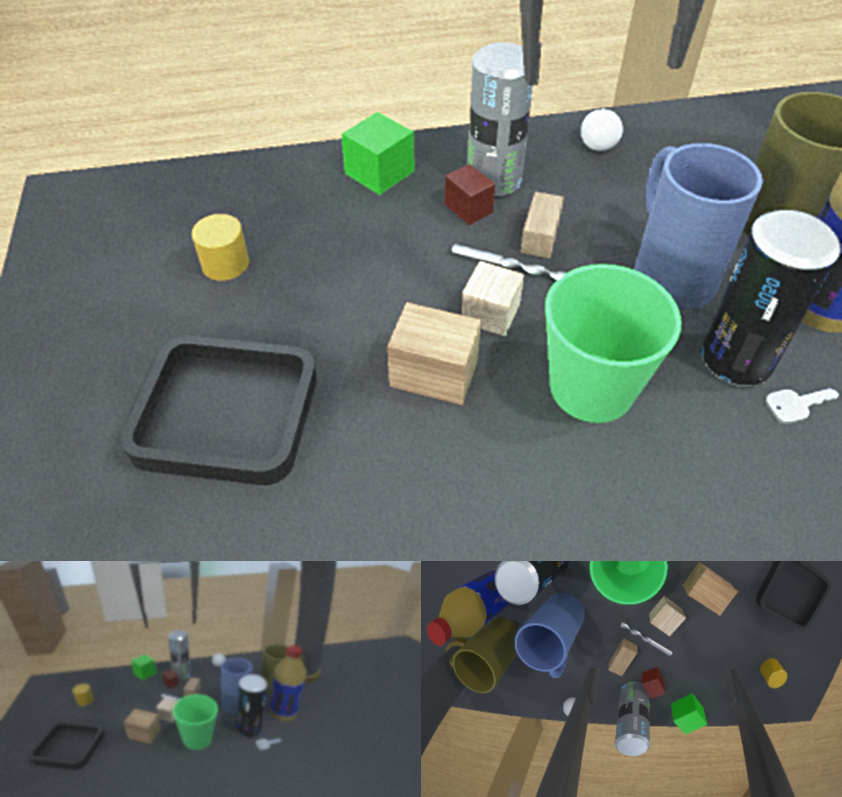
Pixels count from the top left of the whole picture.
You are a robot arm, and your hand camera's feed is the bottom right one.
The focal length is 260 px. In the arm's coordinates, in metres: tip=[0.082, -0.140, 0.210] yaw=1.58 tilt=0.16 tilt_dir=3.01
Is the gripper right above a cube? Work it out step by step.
Cube: at (667, 616)
Spot straight below the gripper: (651, 579)
Offset right in the image ≈ 0.023 m
Offset up in the image ≈ -0.058 m
Image right, in the arm's axes = (cos(yaw), sin(yaw)) = (cos(1.58), sin(1.58)) = (-0.009, 1.000)
Image up, in the arm's axes = (-sin(yaw), cos(yaw)) = (-1.000, -0.009)
Move = offset right × image right + offset up × image up = 0.023 × (-0.009, 1.000) + (-0.058) × (-1.000, -0.009) = (0.058, 0.024) m
Goal = tip + move = (0.082, -0.140) + (0.058, 0.024) = (0.140, -0.116) m
Distance to move = √(0.058² + 0.024²) = 0.063 m
Lined up (within 0.02 m)? 0.063 ≥ 0.02, so no
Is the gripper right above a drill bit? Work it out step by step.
Drill bit: at (648, 639)
Spot straight below the gripper: (651, 579)
Offset right in the image ≈ -0.002 m
Offset up in the image ≈ -0.112 m
Image right, in the arm's axes = (cos(yaw), sin(yaw)) = (cos(1.58), sin(1.58)) = (-0.009, 1.000)
Image up, in the arm's axes = (-sin(yaw), cos(yaw)) = (-1.000, -0.009)
Move = offset right × image right + offset up × image up = -0.002 × (-0.009, 1.000) + (-0.112) × (-1.000, -0.009) = (0.112, -0.001) m
Goal = tip + move = (0.082, -0.140) + (0.112, -0.001) = (0.194, -0.141) m
Distance to move = √(0.112² + (-0.001)²) = 0.112 m
Lined up (within 0.02 m)? 0.112 ≥ 0.02, so no
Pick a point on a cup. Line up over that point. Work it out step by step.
Cup: at (628, 566)
Spot straight below the gripper: (651, 579)
Offset right in the image ≈ -0.033 m
Offset up in the image ≈ 0.006 m
Image right, in the arm's axes = (cos(yaw), sin(yaw)) = (cos(1.58), sin(1.58)) = (-0.009, 1.000)
Image up, in the arm's axes = (-sin(yaw), cos(yaw)) = (-1.000, -0.009)
Move = offset right × image right + offset up × image up = -0.033 × (-0.009, 1.000) + 0.006 × (-1.000, -0.009) = (-0.006, -0.033) m
Goal = tip + move = (0.082, -0.140) + (-0.006, -0.033) = (0.076, -0.173) m
Distance to move = √((-0.006)² + (-0.033)²) = 0.034 m
Already lined up (within 0.02 m)? 0.034 ≥ 0.02, so no
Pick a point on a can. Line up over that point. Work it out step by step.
Can: at (531, 572)
Spot straight below the gripper: (651, 579)
Offset right in the image ≈ -0.123 m
Offset up in the image ≈ 0.033 m
Image right, in the arm's axes = (cos(yaw), sin(yaw)) = (cos(1.58), sin(1.58)) = (-0.009, 1.000)
Image up, in the arm's axes = (-sin(yaw), cos(yaw)) = (-1.000, -0.009)
Move = offset right × image right + offset up × image up = -0.123 × (-0.009, 1.000) + 0.033 × (-1.000, -0.009) = (-0.032, -0.123) m
Goal = tip + move = (0.082, -0.140) + (-0.032, -0.123) = (0.050, -0.263) m
Distance to move = √((-0.032)² + (-0.123)²) = 0.127 m
Already lined up (within 0.02 m)? 0.127 ≥ 0.02, so no
